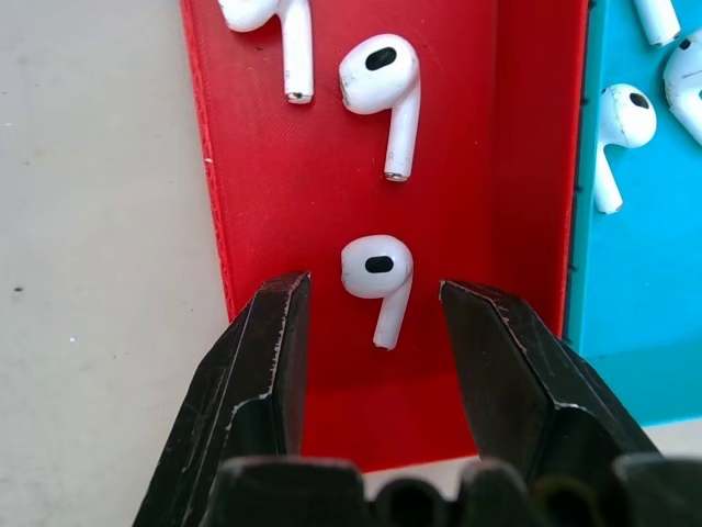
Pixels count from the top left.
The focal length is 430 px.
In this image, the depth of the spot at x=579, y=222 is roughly 3.6 in.
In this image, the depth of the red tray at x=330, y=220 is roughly 4.4 in.
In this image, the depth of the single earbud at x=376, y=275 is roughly 4.3 in.
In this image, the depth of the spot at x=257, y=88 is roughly 4.1 in.
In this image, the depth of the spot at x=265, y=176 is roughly 4.3 in.
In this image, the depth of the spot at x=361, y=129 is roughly 4.3 in.
